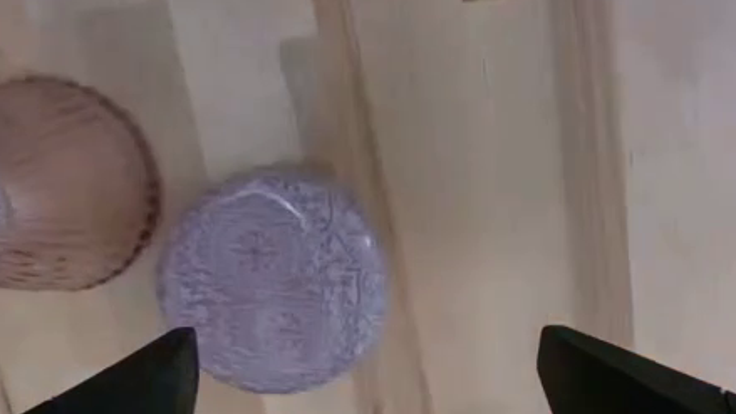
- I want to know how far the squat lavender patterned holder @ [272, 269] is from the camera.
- ~16.9 centimetres
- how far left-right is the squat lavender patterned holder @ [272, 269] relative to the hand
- 2.8 centimetres to the left
